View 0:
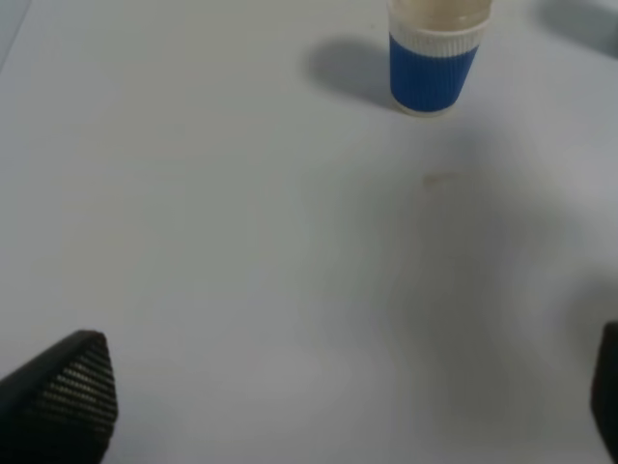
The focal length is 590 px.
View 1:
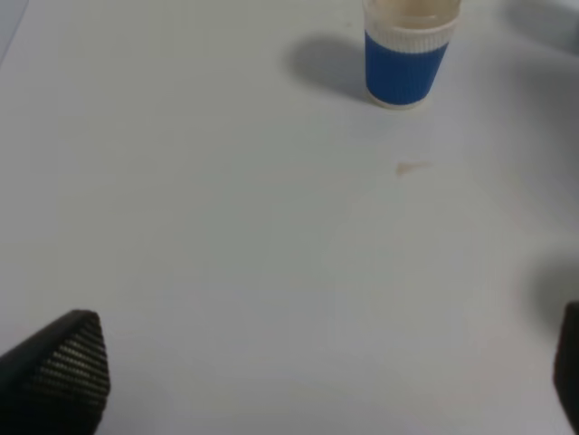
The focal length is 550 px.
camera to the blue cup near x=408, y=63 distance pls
43.0 cm
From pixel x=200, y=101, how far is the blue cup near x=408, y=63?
18.8 cm
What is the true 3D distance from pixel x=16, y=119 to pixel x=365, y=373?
38.0 cm
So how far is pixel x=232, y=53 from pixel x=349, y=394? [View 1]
34.4 cm
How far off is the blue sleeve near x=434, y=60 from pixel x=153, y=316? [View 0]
26.4 cm
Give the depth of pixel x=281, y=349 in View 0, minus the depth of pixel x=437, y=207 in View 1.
-5.7 cm
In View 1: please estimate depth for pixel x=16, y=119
50.1 cm
